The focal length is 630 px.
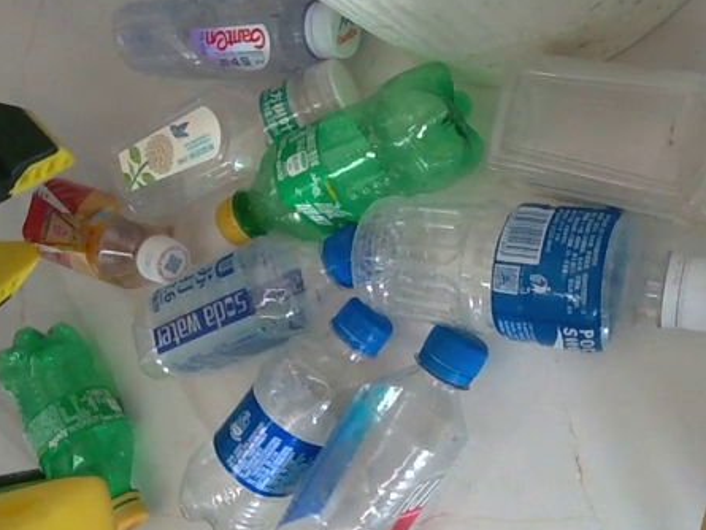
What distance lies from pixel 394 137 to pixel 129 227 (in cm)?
20.4

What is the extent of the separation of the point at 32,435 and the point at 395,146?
1.044ft

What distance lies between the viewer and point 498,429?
31.5 cm

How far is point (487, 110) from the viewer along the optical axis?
0.335 metres

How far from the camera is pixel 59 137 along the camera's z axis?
0.549m

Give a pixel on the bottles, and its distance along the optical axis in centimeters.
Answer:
(530, 275), 25.2 centimeters

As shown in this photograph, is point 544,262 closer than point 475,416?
Yes

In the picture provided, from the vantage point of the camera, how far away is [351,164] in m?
0.313

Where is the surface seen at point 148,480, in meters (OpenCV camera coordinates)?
(-0.146, 0.154, 0.450)

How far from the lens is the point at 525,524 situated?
0.993ft

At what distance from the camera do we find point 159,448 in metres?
0.447

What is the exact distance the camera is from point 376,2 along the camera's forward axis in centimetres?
24.2

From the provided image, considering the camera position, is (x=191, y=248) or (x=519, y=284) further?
(x=191, y=248)

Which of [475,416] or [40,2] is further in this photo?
[40,2]

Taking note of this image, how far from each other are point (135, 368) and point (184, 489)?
0.478 ft

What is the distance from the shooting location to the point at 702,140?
230mm

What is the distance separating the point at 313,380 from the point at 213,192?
159 millimetres

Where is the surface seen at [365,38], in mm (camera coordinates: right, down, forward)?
(8, -137, 385)
